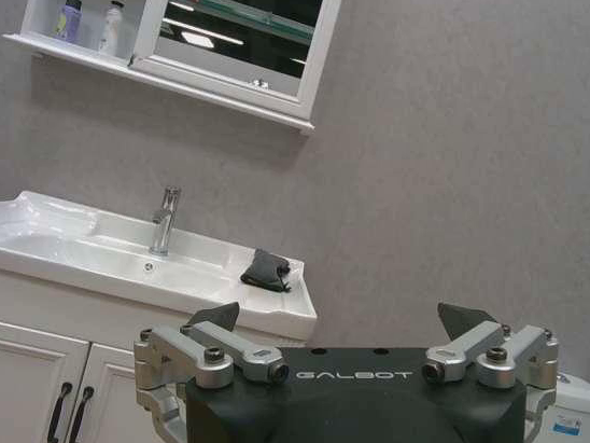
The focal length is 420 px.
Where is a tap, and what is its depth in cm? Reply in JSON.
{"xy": [165, 216], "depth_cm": 105.9}
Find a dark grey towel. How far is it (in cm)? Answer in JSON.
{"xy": [267, 270], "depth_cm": 110.6}
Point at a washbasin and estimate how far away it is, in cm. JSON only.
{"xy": [36, 235], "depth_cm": 97.6}
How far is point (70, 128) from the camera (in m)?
1.151
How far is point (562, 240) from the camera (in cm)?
132.6
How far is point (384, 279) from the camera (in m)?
1.277
